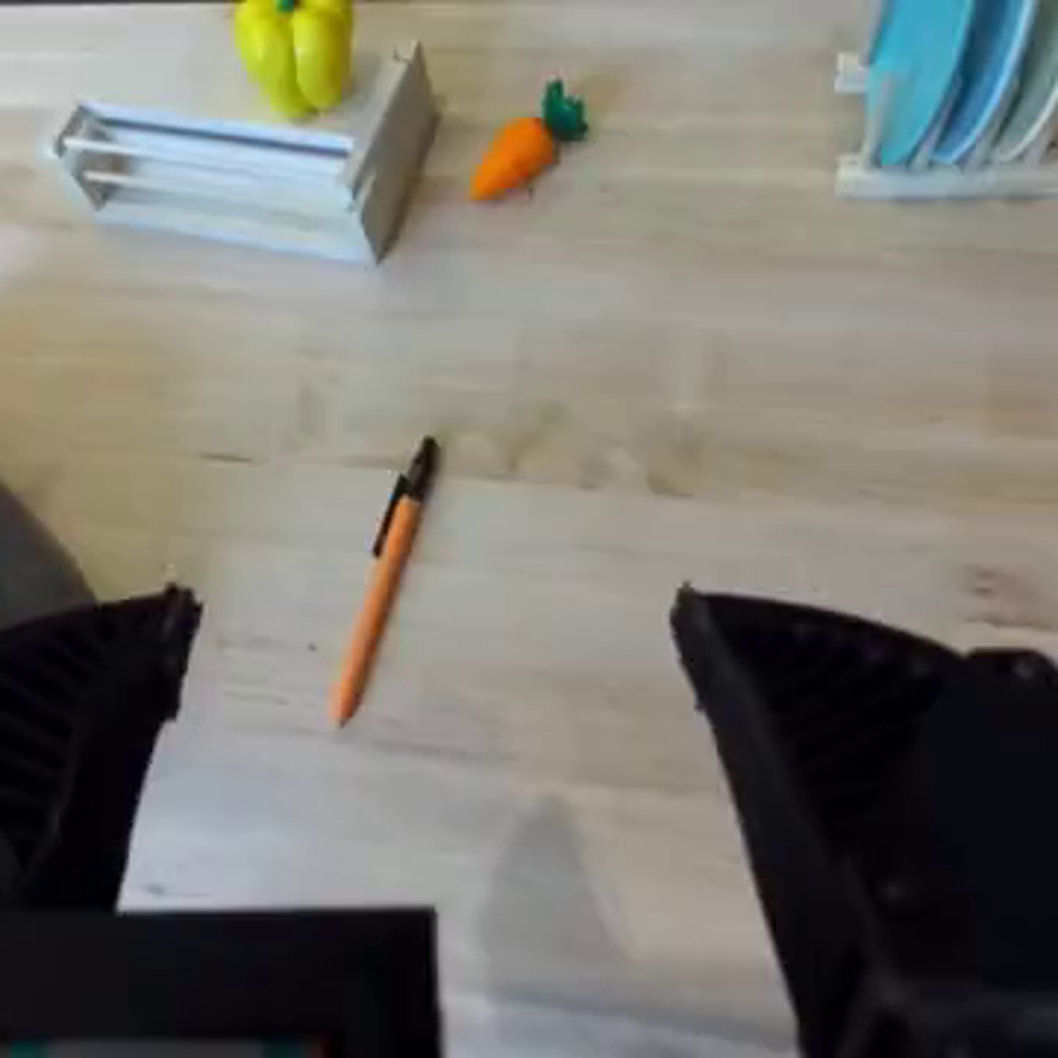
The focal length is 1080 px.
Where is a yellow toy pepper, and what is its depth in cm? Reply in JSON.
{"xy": [277, 42], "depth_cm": 52.3}
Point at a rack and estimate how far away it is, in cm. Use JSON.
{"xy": [1053, 171], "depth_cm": 52.2}
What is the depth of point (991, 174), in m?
0.529
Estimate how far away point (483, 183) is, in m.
0.579
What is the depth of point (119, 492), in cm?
56.5
